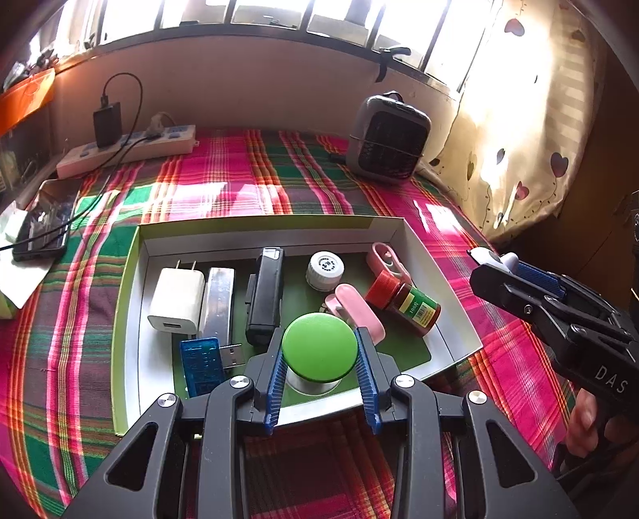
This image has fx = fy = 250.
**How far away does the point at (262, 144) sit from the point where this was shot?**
roughly 0.369 m

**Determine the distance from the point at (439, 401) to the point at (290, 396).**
roughly 0.095 m

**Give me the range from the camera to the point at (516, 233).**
roughly 0.484 m

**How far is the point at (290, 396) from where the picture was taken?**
roughly 0.136 m

